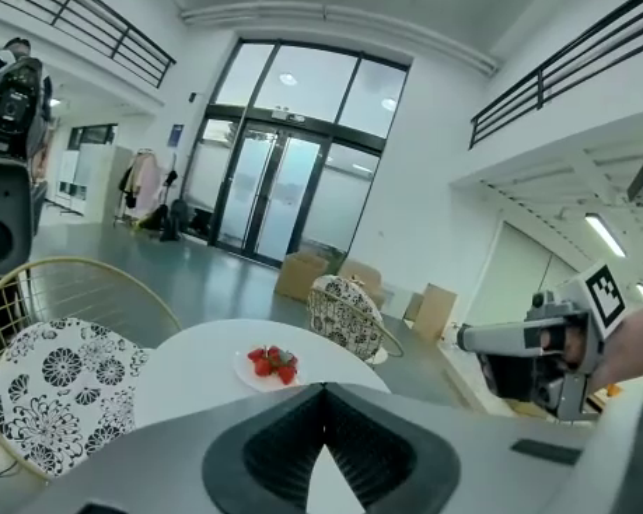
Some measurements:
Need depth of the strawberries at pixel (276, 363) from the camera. 0.35 m
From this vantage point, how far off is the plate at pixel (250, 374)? 0.33 m
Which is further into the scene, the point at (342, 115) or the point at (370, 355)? The point at (342, 115)
